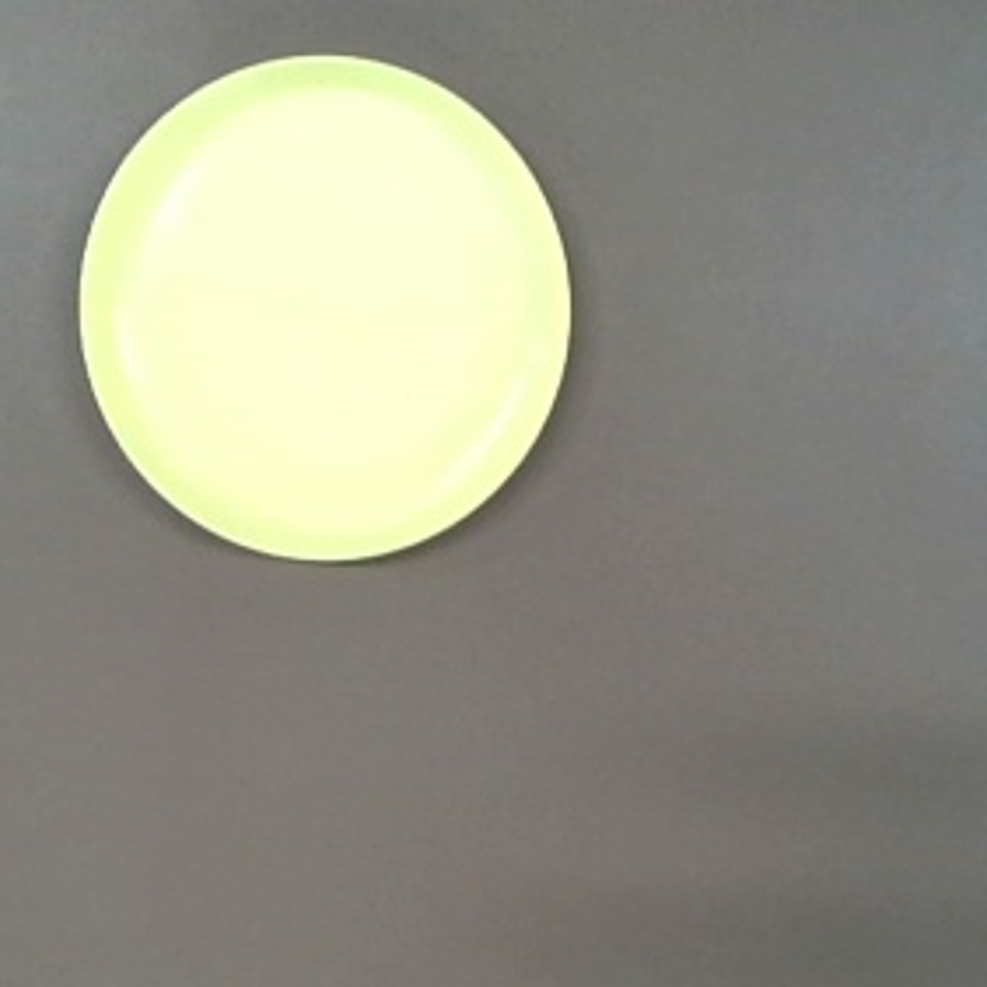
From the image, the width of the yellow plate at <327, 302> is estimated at 0.186 meters.
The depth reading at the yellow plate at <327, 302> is 0.523 meters.
